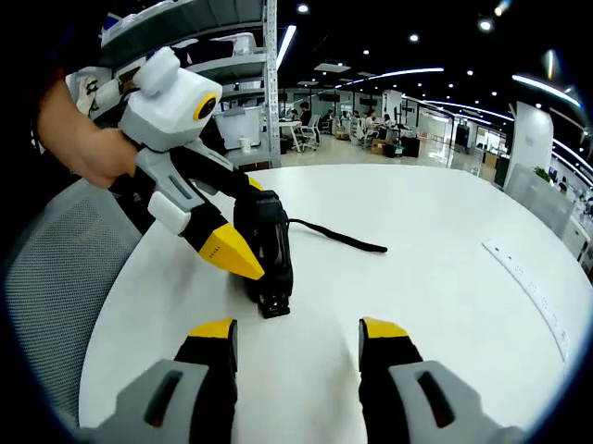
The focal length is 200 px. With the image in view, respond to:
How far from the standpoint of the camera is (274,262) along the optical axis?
0.17 metres

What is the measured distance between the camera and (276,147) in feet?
3.16

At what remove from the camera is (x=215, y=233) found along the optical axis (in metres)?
0.13

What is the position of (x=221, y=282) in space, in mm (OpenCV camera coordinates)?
(-87, 61, 202)

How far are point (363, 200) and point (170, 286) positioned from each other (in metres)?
0.35

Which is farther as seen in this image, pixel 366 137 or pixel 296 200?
pixel 366 137

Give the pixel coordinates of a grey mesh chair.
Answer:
[65, 268]

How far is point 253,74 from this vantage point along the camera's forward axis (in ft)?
3.22

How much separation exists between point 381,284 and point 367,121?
521.8cm

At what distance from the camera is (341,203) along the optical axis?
35.8 cm

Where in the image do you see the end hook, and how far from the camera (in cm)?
(271,306), 16.5 cm

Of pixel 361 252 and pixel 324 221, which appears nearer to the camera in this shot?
pixel 361 252

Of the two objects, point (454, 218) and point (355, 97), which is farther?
point (355, 97)

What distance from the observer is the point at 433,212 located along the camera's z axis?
328 mm

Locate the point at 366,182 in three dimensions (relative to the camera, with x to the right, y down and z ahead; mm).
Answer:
(164, -113, 452)

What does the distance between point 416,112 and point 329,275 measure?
6.83 m

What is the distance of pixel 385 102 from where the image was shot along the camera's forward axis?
4893mm

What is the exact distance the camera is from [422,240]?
0.25 meters

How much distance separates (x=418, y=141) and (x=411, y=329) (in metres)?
5.01
